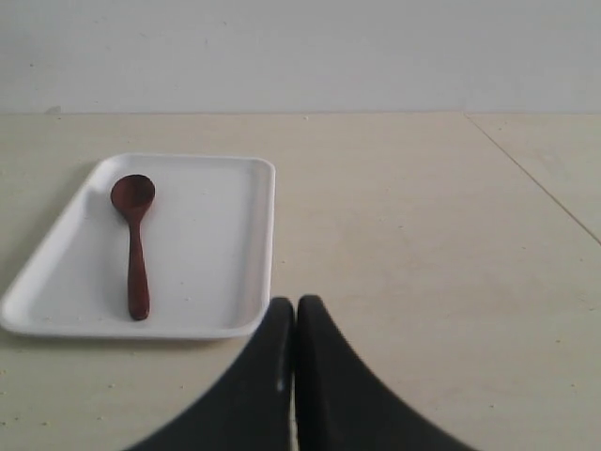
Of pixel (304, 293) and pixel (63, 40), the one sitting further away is pixel (63, 40).
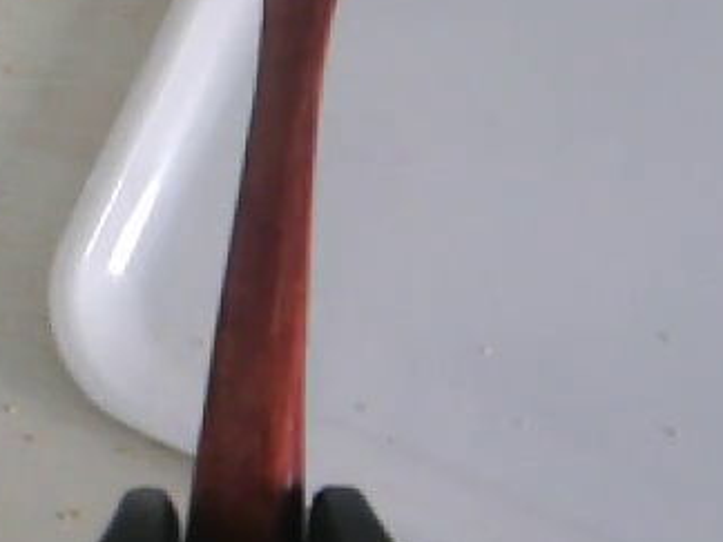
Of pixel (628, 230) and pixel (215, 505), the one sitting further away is pixel (628, 230).
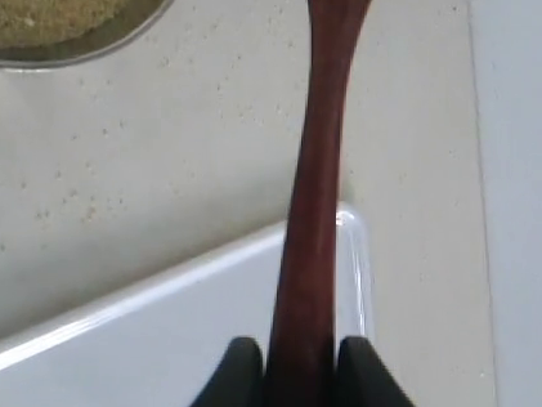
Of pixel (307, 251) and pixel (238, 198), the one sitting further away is pixel (238, 198).
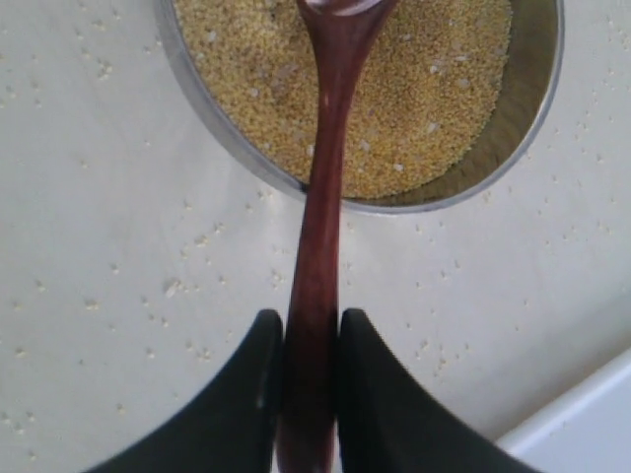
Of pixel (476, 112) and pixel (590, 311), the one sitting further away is pixel (590, 311).
